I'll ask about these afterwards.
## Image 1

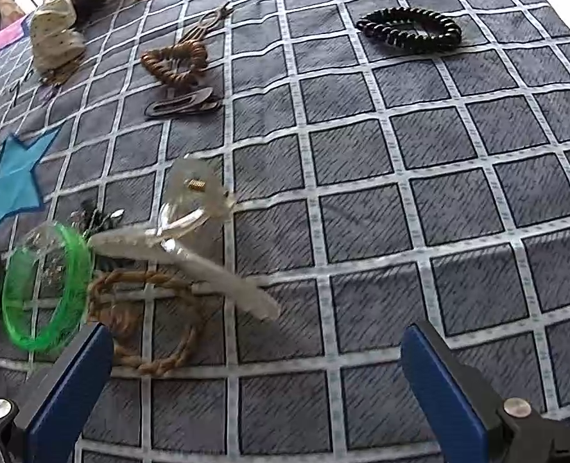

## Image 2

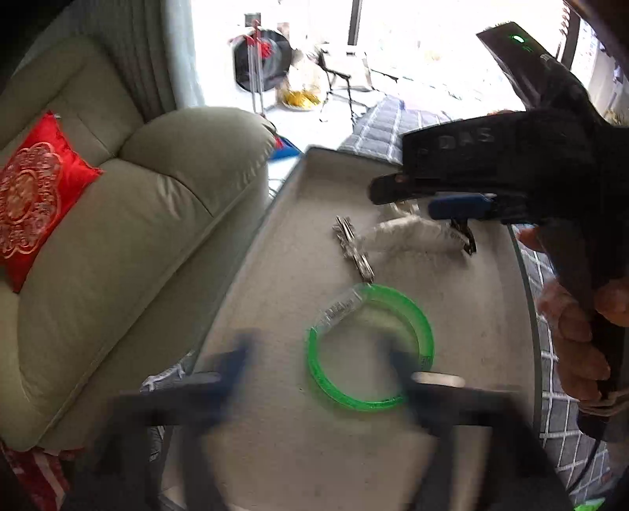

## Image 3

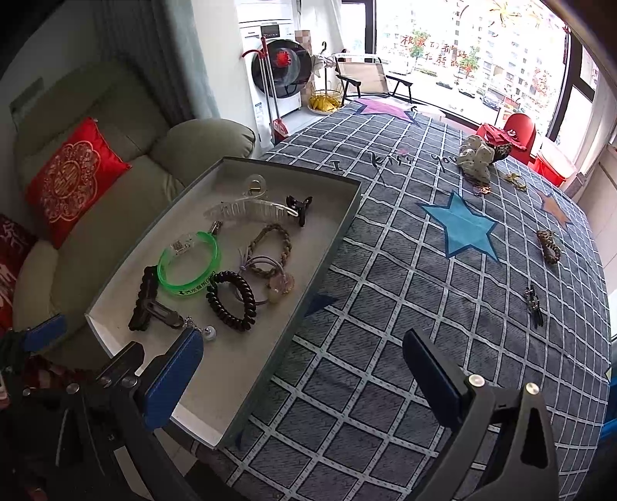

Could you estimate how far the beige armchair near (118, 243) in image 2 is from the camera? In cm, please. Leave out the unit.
28.5
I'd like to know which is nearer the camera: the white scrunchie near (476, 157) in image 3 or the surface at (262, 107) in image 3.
white scrunchie near (476, 157) in image 3
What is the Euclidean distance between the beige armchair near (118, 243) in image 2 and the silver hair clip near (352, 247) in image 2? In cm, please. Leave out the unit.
35.6
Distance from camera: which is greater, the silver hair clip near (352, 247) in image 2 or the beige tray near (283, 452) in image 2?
silver hair clip
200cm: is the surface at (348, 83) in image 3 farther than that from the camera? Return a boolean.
false
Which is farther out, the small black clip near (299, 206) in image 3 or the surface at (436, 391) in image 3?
small black clip near (299, 206) in image 3
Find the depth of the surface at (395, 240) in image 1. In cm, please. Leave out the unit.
16.5
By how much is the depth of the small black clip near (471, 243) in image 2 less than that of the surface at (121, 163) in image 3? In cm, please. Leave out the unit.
42.9
